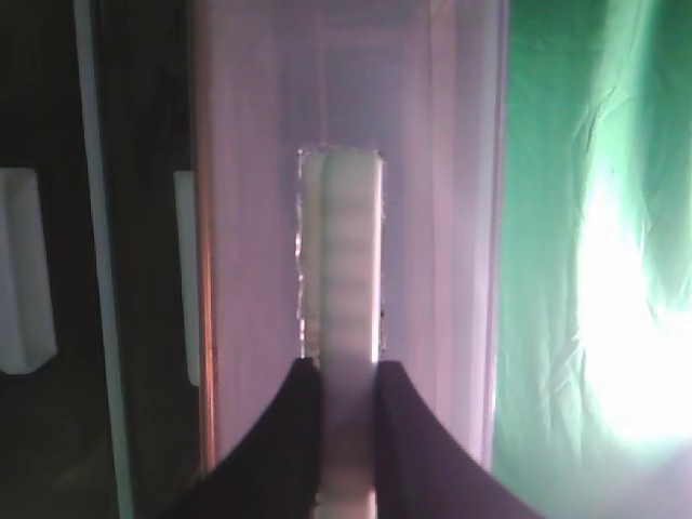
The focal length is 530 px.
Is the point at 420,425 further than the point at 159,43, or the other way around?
the point at 159,43

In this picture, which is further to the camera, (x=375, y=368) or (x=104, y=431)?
(x=104, y=431)

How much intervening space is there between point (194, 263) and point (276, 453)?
0.553 feet

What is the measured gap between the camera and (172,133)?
251mm

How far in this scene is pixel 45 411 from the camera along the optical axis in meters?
0.27

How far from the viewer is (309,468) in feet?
0.28

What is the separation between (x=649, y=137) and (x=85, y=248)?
469mm

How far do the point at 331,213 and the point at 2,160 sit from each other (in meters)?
0.23

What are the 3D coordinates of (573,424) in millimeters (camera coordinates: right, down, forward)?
(227, 185, 538)

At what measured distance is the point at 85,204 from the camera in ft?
0.85

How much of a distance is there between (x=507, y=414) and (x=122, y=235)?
1.411 feet

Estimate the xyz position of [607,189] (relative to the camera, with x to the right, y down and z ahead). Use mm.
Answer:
(236, -46, 488)

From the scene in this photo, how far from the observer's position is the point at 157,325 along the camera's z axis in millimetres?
267

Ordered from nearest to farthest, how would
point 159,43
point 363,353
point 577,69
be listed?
point 363,353
point 159,43
point 577,69

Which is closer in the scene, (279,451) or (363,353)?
(279,451)

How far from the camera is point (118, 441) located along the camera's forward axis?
274 millimetres

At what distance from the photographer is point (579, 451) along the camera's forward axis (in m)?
0.55

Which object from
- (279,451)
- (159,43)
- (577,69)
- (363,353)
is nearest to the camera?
(279,451)

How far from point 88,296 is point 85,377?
42 millimetres

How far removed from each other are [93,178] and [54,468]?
15.1 cm

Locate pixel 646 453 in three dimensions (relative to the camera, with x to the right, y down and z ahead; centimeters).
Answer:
(30.4, 21.8, 54.6)

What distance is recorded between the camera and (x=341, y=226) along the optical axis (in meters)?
0.10

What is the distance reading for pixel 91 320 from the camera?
0.27 metres
